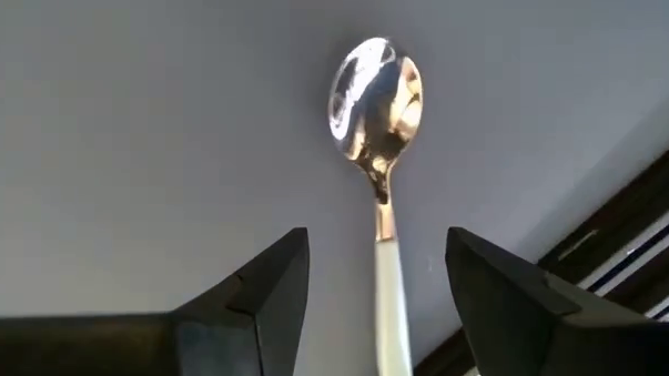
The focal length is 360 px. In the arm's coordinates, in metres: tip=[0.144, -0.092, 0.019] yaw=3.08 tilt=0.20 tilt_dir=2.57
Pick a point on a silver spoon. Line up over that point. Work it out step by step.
Silver spoon: pixel (376, 91)
Spot straight below the gripper: (351, 196)
Error right in the picture ≈ 0.005 m
Error up in the picture ≈ 0.042 m
Picture right, in the arm's axes = (cos(yaw), sin(yaw)) = (cos(3.08), sin(3.08)) = (-0.998, 0.062)
Picture up, in the arm's axes = (-sin(yaw), cos(yaw)) = (-0.062, -0.998)
Move = error right × picture right + error up × picture up = 0.005 × (-0.998, 0.062) + 0.042 × (-0.062, -0.998) = (-0.008, -0.042) m
Target = tip + move = (0.144, -0.092) + (-0.008, -0.042) = (0.136, -0.134) m
Distance to move = √((-0.008)² + (-0.042)²) = 0.043 m
Lined up before moving (within 0.02 m)? 0.043 ≥ 0.02, so no
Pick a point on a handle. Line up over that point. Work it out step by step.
Handle: pixel (391, 307)
Spot straight below the gripper: (351, 196)
Error right in the picture ≈ 0.015 m
Error up in the picture ≈ -0.048 m
Picture right, in the arm's axes = (cos(yaw), sin(yaw)) = (cos(3.08), sin(3.08)) = (-0.998, 0.062)
Picture up, in the arm's axes = (-sin(yaw), cos(yaw)) = (-0.062, -0.998)
Move = error right × picture right + error up × picture up = 0.015 × (-0.998, 0.062) + (-0.048) × (-0.062, -0.998) = (-0.012, 0.049) m
Target = tip + move = (0.144, -0.092) + (-0.012, 0.049) = (0.132, -0.043) m
Distance to move = √((-0.012)² + 0.049²) = 0.050 m
Lined up before moving (within 0.02 m)? 0.050 ≥ 0.02, so no
